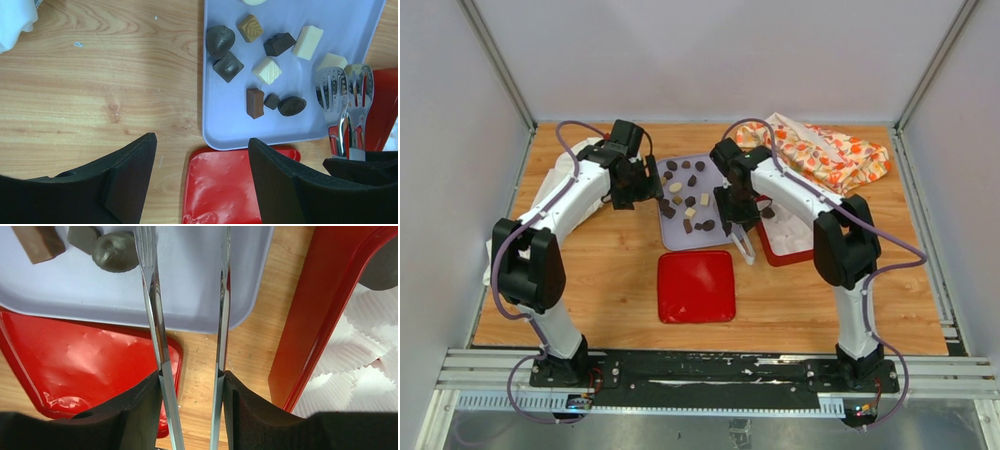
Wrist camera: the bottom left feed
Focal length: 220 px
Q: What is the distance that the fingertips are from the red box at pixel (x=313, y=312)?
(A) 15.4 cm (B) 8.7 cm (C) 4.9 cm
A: B
